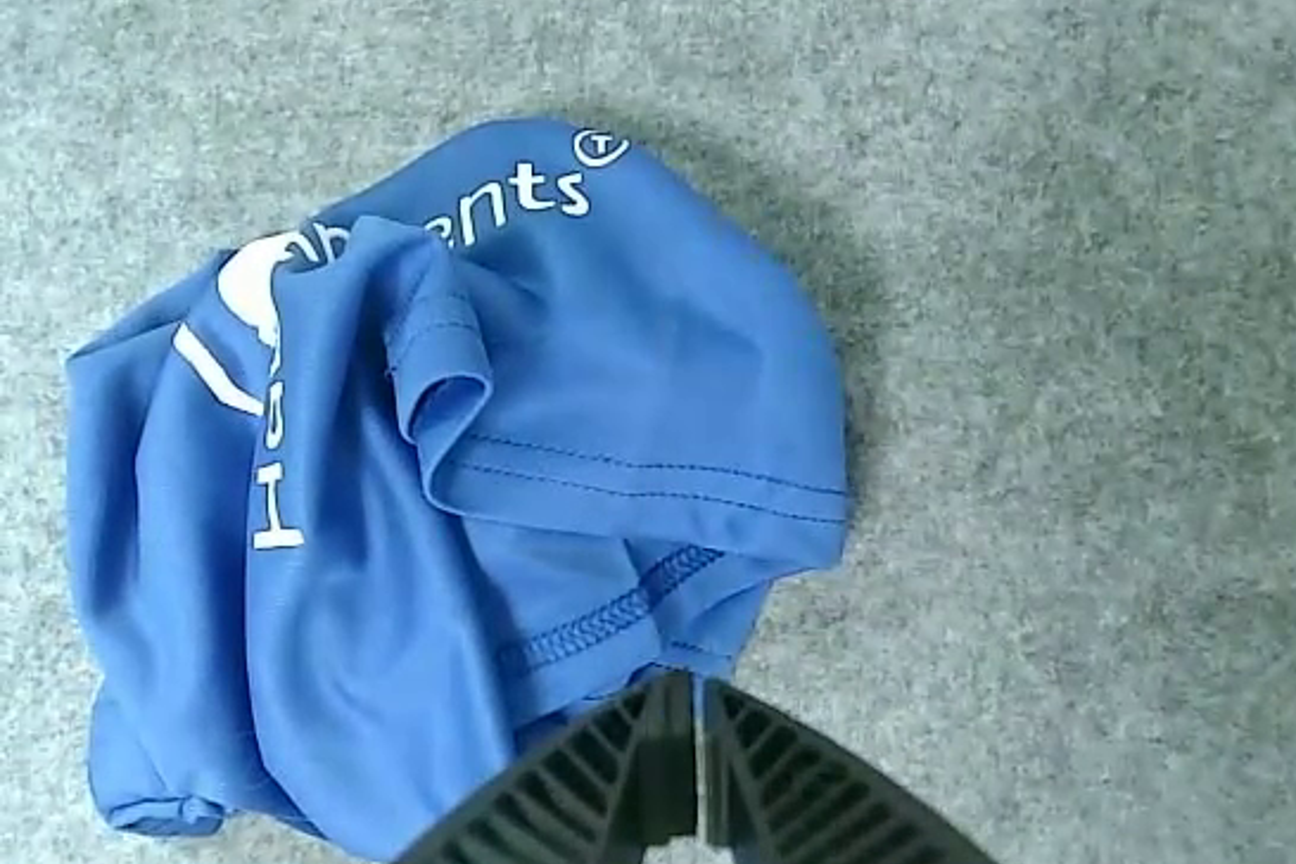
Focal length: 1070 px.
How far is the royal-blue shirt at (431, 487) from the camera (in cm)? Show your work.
Real size ≈ 17.9 cm
Endpoints: (99, 667), (799, 290)
Apparent size = √((799 − 99)² + (667 − 290)²) = 795 px
Depth = focal length × real size ÷ apparent size = 1070 × 17.9 ÷ 795 = 24.1 cm
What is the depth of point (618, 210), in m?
0.231
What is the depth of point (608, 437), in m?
0.223
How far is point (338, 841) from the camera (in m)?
0.251
